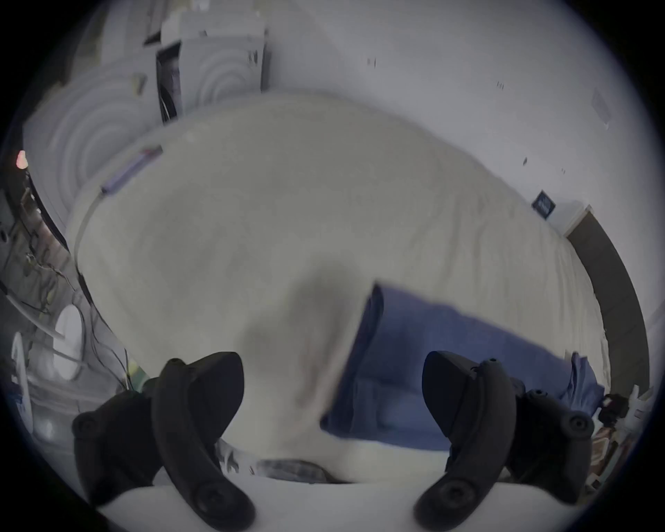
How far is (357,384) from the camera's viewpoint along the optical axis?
147 mm

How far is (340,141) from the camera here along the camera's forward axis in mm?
381

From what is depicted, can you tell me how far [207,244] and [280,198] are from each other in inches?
4.33

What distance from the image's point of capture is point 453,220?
11.82 inches

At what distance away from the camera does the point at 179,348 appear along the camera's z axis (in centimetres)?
13.1

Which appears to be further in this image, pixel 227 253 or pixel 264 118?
pixel 264 118

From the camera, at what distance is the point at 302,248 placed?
0.692 ft

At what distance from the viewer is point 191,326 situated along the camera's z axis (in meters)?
0.14

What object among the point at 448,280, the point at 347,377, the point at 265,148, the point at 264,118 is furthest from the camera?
the point at 264,118

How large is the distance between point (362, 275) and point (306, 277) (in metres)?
0.06

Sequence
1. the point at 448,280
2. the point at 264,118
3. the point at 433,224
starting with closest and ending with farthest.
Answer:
1. the point at 448,280
2. the point at 433,224
3. the point at 264,118

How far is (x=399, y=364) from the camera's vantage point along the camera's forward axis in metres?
0.16

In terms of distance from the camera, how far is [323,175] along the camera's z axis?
0.959ft

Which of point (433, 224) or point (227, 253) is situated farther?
point (433, 224)

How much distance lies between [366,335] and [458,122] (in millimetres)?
1155

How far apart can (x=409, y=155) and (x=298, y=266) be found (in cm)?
42.7

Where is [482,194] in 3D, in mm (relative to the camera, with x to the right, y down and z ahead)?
(419, -204, 426)

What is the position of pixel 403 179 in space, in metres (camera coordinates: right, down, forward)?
(0.134, -0.165, 0.337)

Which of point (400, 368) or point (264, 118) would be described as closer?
point (400, 368)

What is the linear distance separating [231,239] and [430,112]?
112.6 cm

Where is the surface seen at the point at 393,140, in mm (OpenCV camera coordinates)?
(172, -356, 468)

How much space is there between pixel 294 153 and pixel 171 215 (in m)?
0.23

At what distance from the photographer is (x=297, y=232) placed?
221 mm
